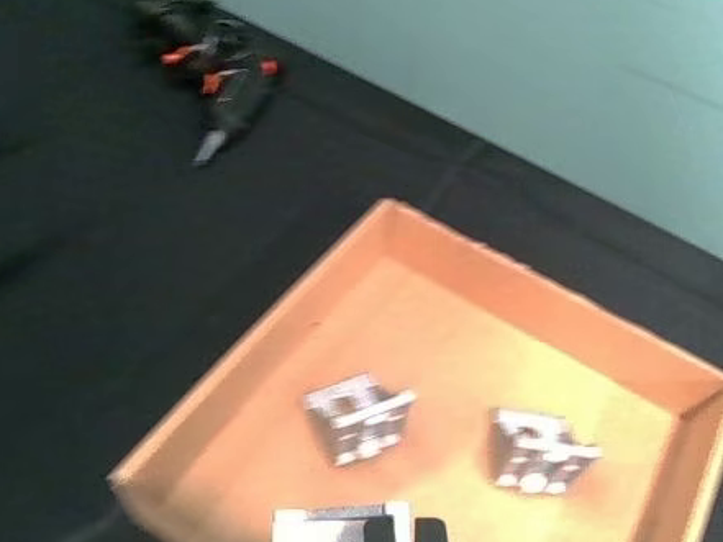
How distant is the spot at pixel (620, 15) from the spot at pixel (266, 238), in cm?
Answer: 45.2
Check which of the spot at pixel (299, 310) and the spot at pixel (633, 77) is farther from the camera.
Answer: spot at pixel (633, 77)
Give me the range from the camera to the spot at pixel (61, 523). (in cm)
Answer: 26.0
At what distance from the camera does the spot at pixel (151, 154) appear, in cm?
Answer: 41.7
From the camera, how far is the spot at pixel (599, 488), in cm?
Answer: 29.8
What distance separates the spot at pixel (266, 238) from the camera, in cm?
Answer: 38.2
